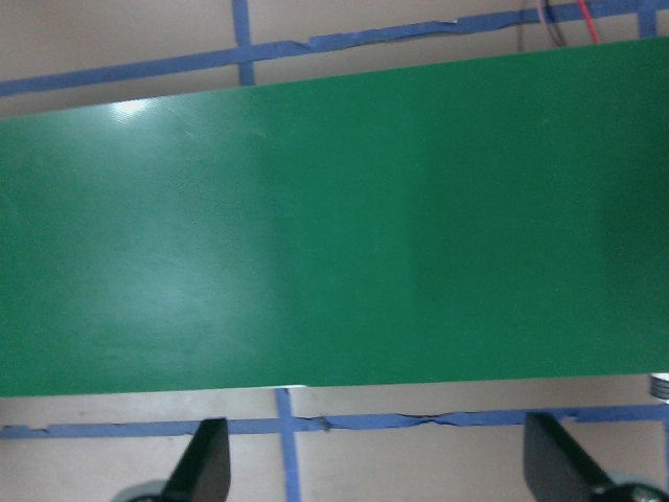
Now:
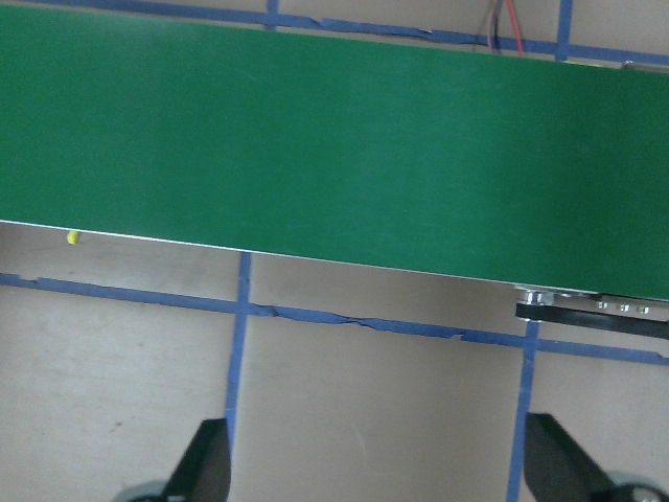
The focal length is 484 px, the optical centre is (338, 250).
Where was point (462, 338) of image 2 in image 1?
[576, 420]
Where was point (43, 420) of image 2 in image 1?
out of view
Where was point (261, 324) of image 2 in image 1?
[314, 441]
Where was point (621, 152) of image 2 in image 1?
out of view
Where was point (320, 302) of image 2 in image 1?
[381, 404]
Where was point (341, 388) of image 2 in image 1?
out of view
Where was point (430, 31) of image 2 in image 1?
[455, 21]
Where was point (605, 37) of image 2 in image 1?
out of view
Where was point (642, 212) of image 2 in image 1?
out of view
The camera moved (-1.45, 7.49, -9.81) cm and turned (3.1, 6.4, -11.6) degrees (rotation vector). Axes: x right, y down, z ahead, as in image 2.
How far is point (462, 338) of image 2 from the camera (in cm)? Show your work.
Match in image 1: (576, 420)
Lens distortion: small
Corrected for the turn = (576, 420) rotated by (-3.1, -6.4, 11.6) degrees = (477, 480)
Shift in y = 480 − 338 = 142 px
Pixels from centre = 480 − 250 = 230 px
Depth = (focal length × move down − pixels from centre × move ahead) / shift = (484 × 7.49 − 230 × (-9.81)) / 142 = (3625.16 − (-2256.3)) / 142 = 5881.46 / 142 = 41.4 cm
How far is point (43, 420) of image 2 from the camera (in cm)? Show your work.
Match in image 1: out of view, so can't triangulate
Depth ≈ 42.8 cm
